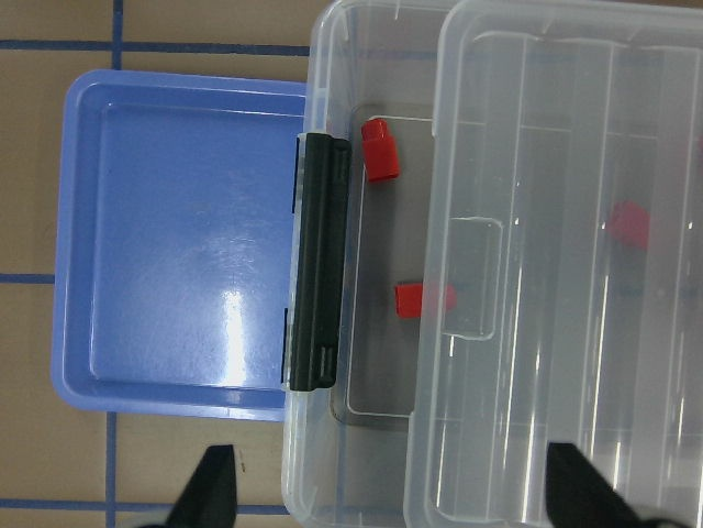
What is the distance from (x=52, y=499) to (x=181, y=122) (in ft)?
1.36

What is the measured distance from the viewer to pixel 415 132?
0.52m

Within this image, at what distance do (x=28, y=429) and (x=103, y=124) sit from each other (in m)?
0.32

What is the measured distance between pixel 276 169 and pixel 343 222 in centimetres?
19.0

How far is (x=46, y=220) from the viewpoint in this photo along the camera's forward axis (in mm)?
522

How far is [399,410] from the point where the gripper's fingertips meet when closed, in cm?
37.9

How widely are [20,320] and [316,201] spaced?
0.38 m

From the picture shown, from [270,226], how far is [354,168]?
4.07 inches

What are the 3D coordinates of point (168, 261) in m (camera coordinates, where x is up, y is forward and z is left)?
(0.002, 0.521, 0.192)

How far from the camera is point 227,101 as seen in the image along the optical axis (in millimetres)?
510

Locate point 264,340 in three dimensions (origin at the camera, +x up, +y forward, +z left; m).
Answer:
(-0.079, 0.524, 0.095)

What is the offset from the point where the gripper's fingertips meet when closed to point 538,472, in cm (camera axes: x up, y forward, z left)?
(-8.3, 18.4, -11.2)

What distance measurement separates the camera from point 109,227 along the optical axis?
1.706 feet

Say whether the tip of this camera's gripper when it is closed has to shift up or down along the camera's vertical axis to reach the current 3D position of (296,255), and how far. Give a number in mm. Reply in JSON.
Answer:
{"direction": "up", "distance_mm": 64}

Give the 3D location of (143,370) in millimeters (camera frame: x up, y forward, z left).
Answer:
(-110, 523, 219)

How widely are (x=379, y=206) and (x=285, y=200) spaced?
0.319ft

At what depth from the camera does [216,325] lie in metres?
0.52

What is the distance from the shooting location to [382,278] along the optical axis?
52.3cm

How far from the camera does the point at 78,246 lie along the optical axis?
50.4 centimetres

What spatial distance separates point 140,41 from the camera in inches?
20.52

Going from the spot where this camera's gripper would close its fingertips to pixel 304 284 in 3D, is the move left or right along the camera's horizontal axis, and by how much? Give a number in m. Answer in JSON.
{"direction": "left", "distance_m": 0.047}

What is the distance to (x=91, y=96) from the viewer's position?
50.2cm
